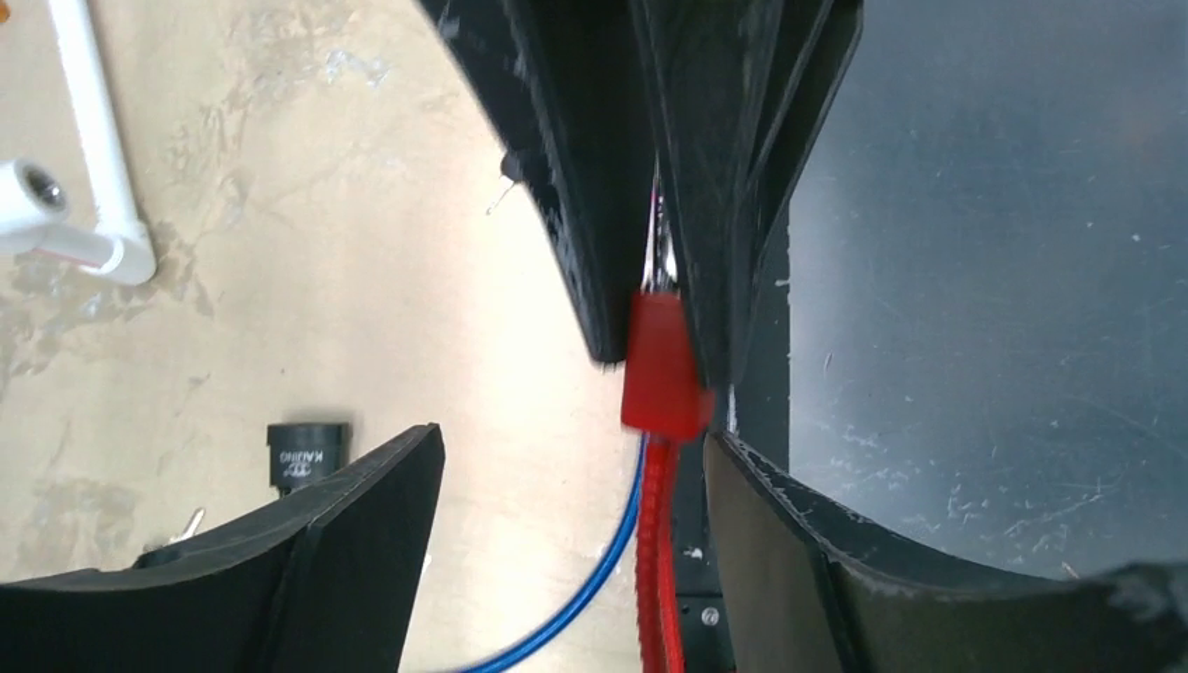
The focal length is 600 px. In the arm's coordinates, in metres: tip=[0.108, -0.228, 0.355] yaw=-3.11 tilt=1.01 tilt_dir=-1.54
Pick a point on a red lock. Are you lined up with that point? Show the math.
Red lock: pixel (661, 382)
Spot straight below the gripper: (588, 442)
Error right in the image ≈ 0.019 m
Error up in the image ≈ 0.012 m
Image right, in the arm's axes = (cos(yaw), sin(yaw)) = (cos(-3.11), sin(-3.11)) = (-1.000, -0.032)
Image up, in the arm's axes = (-sin(yaw), cos(yaw)) = (0.032, -1.000)
Move = error right × image right + error up × image up = 0.019 × (-1.000, -0.032) + 0.012 × (0.032, -1.000) = (-0.019, -0.013) m
Target = tip + move = (0.108, -0.228) + (-0.019, -0.013) = (0.089, -0.241) m
Length of the move = √((-0.019)² + (-0.013)²) = 0.023 m
Lined up (within 0.02 m)? 0.023 ≥ 0.02, so no
